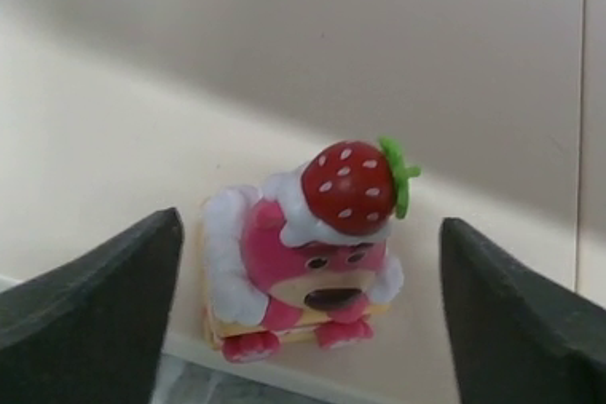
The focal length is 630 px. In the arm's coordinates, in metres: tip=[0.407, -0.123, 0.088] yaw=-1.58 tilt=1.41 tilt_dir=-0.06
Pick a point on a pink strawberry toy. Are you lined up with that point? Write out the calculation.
Pink strawberry toy: at (300, 267)
Where the gripper would land if lowered straight down: (307, 230)
Error right in the picture: about 0.001 m
Error up in the picture: about -0.007 m
Picture right, in the arm's axes = (cos(yaw), sin(yaw)) = (cos(-1.58), sin(-1.58)) = (-0.009, -1.000)
Picture up, in the arm's axes = (-sin(yaw), cos(yaw)) = (1.000, -0.009)
Move = error right * picture right + error up * picture up = 0.001 * (-0.009, -1.000) + (-0.007) * (1.000, -0.009) = (-0.007, -0.001) m
Target = tip + move = (0.407, -0.123) + (-0.007, -0.001) = (0.400, -0.124) m
Length of the move = sqrt((-0.007)^2 + (-0.001)^2) = 0.007 m
Lined up (within 0.02 m)? 0.007 < 0.02, so yes
